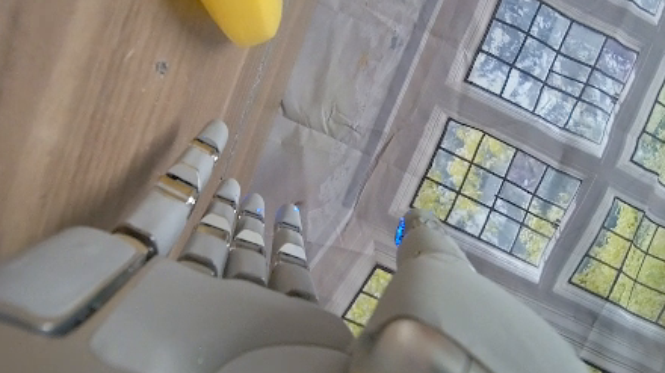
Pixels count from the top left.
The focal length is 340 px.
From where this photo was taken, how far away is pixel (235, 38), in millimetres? I'd estimate 157 mm.
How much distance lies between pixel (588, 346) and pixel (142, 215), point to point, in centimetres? It's about 84.4 cm.
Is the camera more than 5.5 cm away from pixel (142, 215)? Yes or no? Yes.
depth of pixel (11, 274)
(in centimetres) I'd estimate 5.2 cm.
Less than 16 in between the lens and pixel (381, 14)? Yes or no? No.
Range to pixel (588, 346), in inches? Roughly 27.4 in from the viewpoint.
